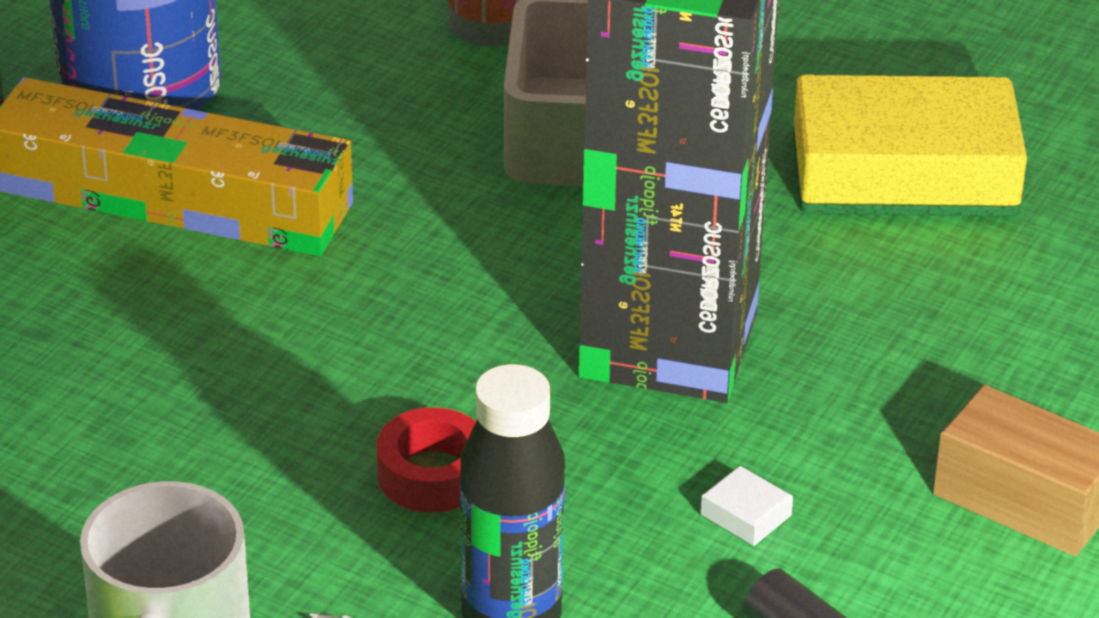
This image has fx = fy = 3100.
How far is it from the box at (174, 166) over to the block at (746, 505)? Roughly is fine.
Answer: 0.3 m
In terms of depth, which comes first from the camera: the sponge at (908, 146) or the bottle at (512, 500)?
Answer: The bottle
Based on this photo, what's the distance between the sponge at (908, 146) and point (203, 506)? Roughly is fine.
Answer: 0.5 m
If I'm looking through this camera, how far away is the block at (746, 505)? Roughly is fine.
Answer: 1.4 m
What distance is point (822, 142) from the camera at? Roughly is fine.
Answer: 1.6 m
